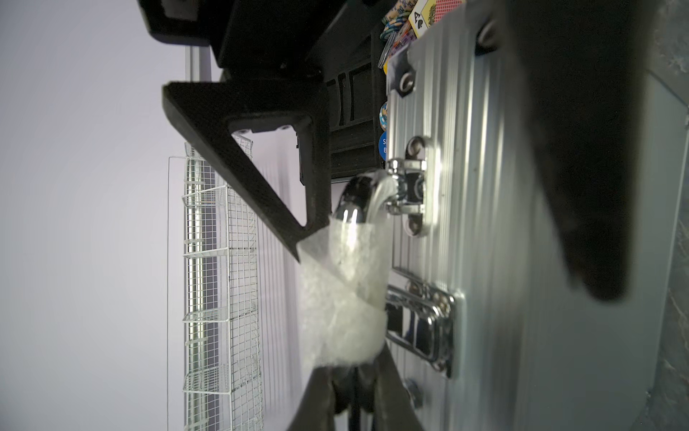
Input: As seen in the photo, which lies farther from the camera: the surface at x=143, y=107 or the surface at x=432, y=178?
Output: the surface at x=143, y=107
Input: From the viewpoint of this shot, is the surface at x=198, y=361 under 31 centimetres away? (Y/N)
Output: N
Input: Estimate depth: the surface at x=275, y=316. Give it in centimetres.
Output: about 59.8 centimetres
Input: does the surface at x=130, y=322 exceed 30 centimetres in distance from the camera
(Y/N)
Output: Y
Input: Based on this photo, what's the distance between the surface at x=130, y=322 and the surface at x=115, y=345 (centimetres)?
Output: about 4.3 centimetres
